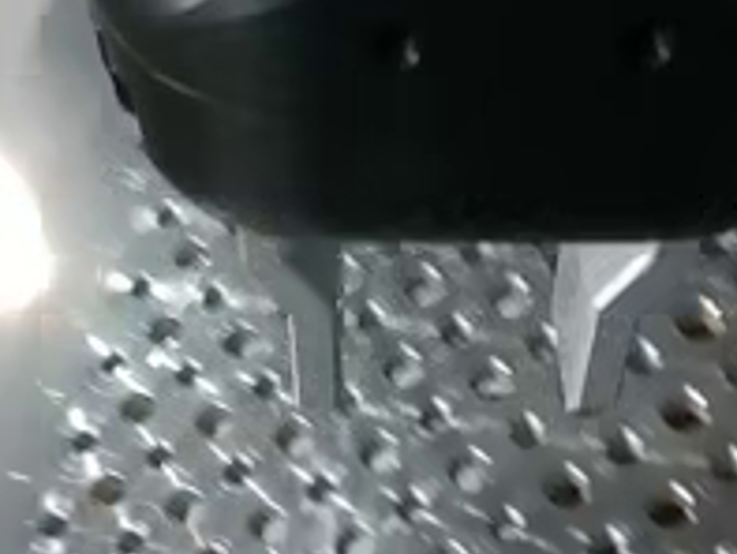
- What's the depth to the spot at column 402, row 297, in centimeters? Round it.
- roughly 26 cm
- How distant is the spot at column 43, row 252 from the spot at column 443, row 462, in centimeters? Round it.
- roughly 12 cm
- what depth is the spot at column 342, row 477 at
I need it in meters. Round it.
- roughly 0.24 m
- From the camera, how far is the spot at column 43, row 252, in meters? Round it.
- roughly 0.29 m
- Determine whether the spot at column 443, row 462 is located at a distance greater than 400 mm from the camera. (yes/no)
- no
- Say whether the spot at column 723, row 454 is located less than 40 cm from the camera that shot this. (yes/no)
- yes
